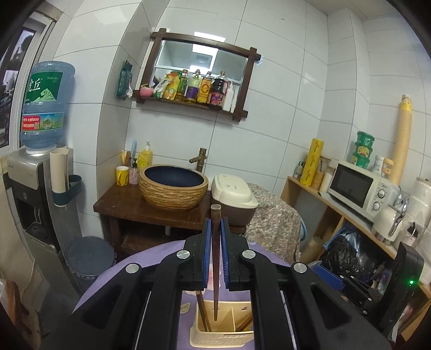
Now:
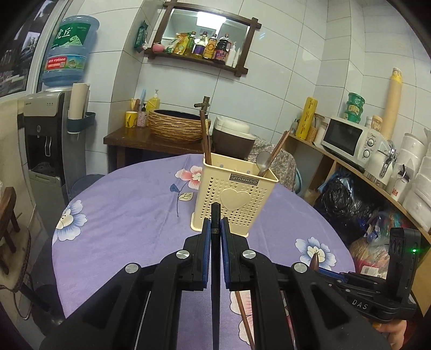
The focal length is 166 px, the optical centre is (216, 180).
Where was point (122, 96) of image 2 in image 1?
[109, 153]
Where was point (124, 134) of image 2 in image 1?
[115, 199]
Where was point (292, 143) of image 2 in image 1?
[295, 187]
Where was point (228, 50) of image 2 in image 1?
[225, 91]
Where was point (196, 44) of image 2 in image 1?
[188, 86]
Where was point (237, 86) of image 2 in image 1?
[236, 132]
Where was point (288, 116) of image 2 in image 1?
[291, 160]
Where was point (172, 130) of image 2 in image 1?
[165, 201]
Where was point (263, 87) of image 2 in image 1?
[264, 130]
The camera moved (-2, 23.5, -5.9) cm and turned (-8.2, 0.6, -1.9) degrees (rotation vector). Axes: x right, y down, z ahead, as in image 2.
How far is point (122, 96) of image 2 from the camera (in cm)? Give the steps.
Same point in image 1: (109, 153)
Lens distortion: too large to triangulate
Depth by eye ≈ 79.7 cm
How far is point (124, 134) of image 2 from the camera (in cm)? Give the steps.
Same point in image 1: (115, 199)
Lens distortion: too large to triangulate
Depth by eye ≈ 80.9 cm
